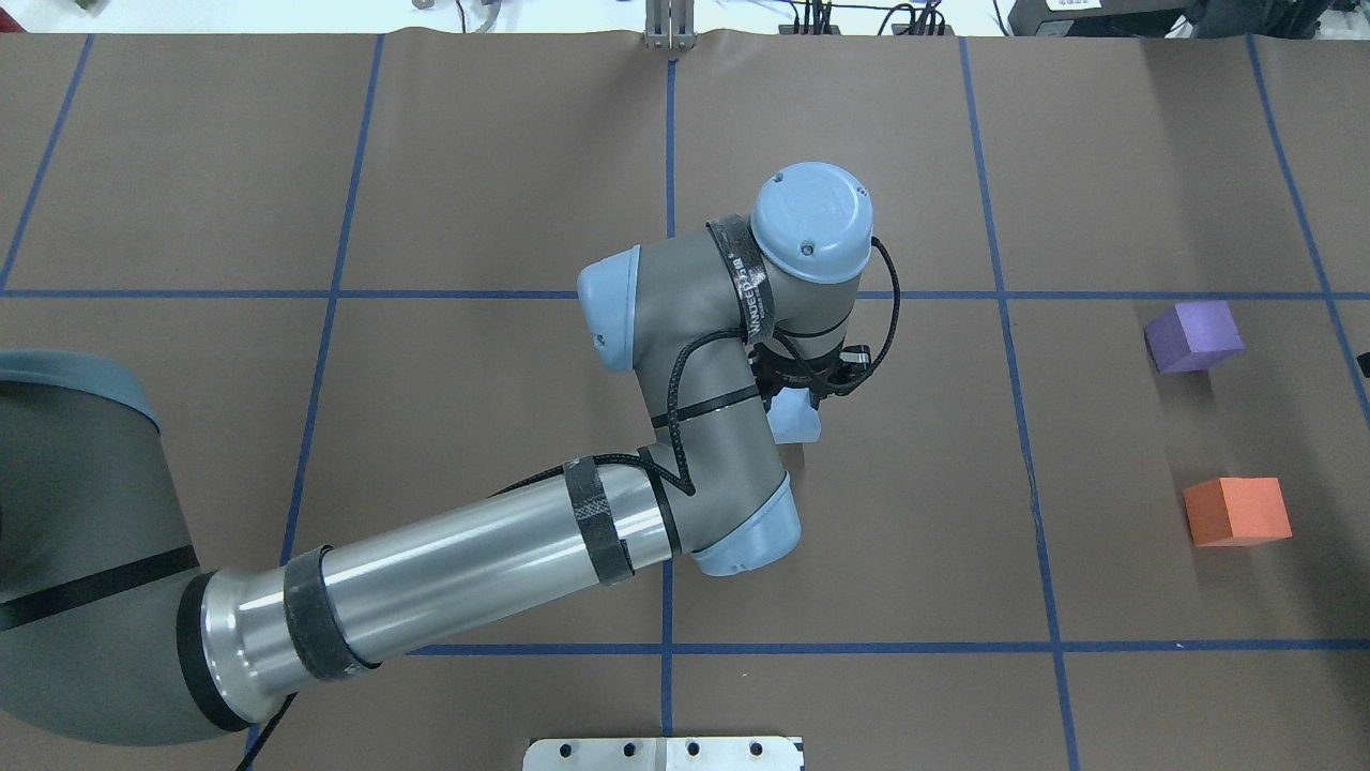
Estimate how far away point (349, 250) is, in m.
0.915
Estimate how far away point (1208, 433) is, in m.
0.844
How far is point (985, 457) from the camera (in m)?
0.830
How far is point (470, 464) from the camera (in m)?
0.823
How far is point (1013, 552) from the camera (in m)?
0.795
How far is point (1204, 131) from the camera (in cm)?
98.6
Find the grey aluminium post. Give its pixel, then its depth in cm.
(669, 25), 99.0 cm
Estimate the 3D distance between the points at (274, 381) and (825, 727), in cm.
70.5
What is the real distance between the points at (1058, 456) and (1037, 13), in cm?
71.2
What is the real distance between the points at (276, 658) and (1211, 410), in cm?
94.1
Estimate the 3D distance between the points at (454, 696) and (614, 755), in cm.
17.0
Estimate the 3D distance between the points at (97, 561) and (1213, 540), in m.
0.949
